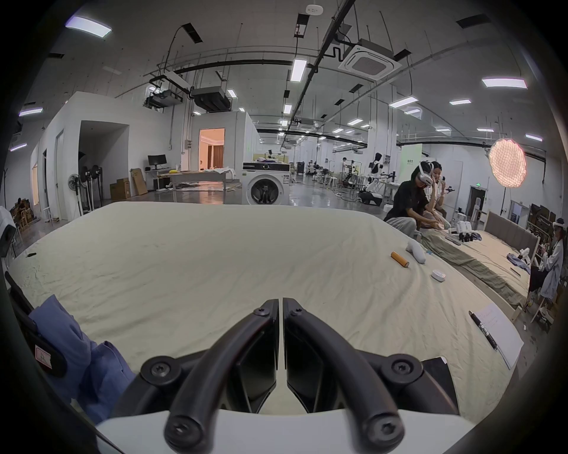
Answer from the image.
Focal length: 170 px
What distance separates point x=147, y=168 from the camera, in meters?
4.261 meters
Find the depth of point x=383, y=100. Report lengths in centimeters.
488.2 centimeters
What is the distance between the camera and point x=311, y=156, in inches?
293.7 inches
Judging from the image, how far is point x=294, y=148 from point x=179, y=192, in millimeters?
5327 millimeters
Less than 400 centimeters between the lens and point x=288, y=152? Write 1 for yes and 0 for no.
0
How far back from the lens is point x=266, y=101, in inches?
278.4 inches
